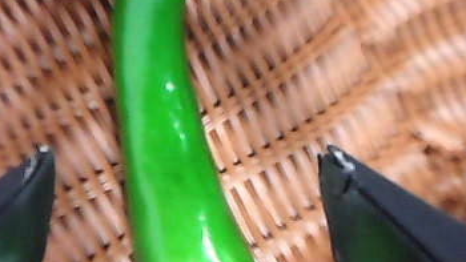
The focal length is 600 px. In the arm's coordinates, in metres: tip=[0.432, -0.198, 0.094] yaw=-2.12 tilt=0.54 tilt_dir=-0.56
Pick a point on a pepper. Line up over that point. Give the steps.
Pepper: pixel (173, 180)
Where the gripper would land: (192, 183)
Offset right in the image ~ -0.005 m
Offset up in the image ~ 0.001 m
Image right, in the arm's axes = (cos(yaw), sin(yaw)) = (cos(-2.12), sin(-2.12)) = (-0.522, -0.853)
Image up, in the arm's axes = (-sin(yaw), cos(yaw)) = (0.853, -0.522)
Move = offset right * image right + offset up * image up = -0.005 * (-0.522, -0.853) + 0.001 * (0.853, -0.522) = (0.003, 0.004) m
New position = tip + move = (0.432, -0.198) + (0.003, 0.004) = (0.435, -0.194) m
Length of the move = sqrt(0.003**2 + 0.004**2) = 0.005 m
Lined up to begin with (within 0.02 m)? 0.005 < 0.02, so yes
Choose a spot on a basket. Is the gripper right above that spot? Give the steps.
Basket: pixel (393, 60)
Where the gripper would land: (192, 183)
Offset right in the image ~ 0.065 m
Offset up in the image ~ 0.037 m
Image right, in the arm's axes = (cos(yaw), sin(yaw)) = (cos(-2.12), sin(-2.12)) = (-0.522, -0.853)
Image up, in the arm's axes = (-sin(yaw), cos(yaw)) = (0.853, -0.522)
Move = offset right * image right + offset up * image up = 0.065 * (-0.522, -0.853) + 0.037 * (0.853, -0.522) = (-0.002, -0.075) m
New position = tip + move = (0.432, -0.198) + (-0.002, -0.075) = (0.430, -0.273) m
Length of the move = sqrt((-0.002)**2 + (-0.075)**2) = 0.075 m
Lined up (within 0.02 m)? 0.075 >= 0.02, so no
